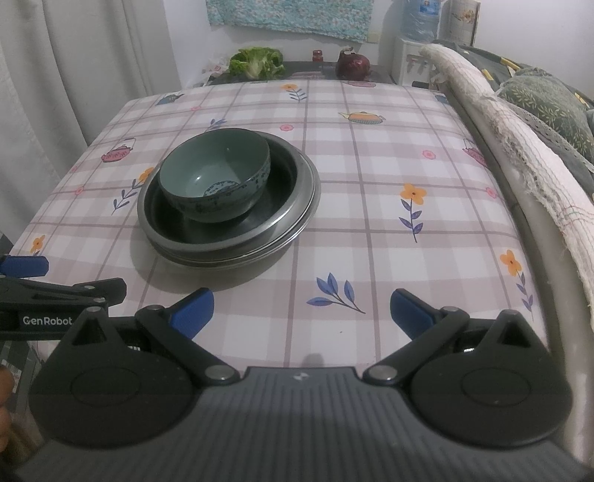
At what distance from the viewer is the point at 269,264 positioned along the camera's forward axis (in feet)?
0.858

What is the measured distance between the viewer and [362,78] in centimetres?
66.3

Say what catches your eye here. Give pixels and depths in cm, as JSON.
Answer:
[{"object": "dark green bowl", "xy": [215, 174], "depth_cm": 30.9}, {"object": "cloth", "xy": [520, 148], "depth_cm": 32.5}]

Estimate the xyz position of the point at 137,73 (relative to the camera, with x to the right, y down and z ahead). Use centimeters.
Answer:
(-107.0, -98.3, 137.8)

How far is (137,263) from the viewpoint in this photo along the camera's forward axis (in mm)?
263

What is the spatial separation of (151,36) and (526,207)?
6.527ft

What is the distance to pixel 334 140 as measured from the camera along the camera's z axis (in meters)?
0.396

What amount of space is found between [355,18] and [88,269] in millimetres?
2159

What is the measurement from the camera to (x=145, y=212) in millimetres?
235

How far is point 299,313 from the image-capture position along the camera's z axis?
0.228 m

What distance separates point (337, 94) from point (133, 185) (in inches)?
16.31

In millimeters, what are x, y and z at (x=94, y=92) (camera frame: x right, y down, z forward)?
(-1153, -736, 1088)

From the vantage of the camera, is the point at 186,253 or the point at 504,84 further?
the point at 504,84

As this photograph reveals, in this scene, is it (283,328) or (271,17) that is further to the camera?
(271,17)

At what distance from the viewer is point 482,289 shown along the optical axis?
229 millimetres

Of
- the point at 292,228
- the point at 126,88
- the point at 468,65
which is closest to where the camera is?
the point at 292,228

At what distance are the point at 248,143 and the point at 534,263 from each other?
37.8 cm

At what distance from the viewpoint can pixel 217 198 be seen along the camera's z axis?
22.3cm
